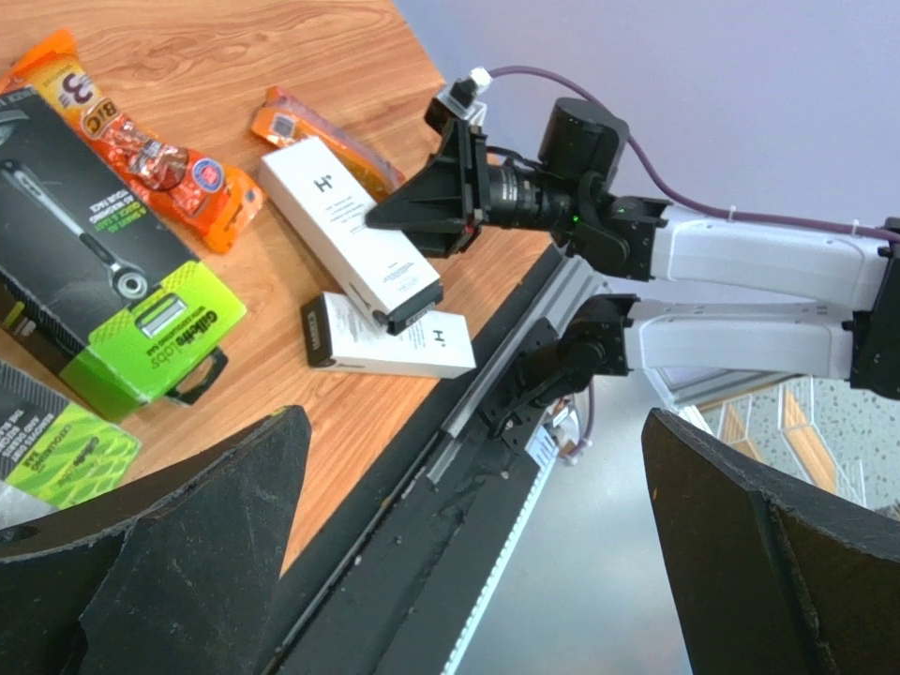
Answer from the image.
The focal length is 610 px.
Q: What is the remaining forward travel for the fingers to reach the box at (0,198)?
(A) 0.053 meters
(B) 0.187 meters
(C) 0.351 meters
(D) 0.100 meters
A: (B) 0.187 meters
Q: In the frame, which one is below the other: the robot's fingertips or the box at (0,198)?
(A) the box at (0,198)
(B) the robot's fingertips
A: (B) the robot's fingertips
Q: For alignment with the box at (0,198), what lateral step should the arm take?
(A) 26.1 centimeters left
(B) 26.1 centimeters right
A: (A) 26.1 centimeters left
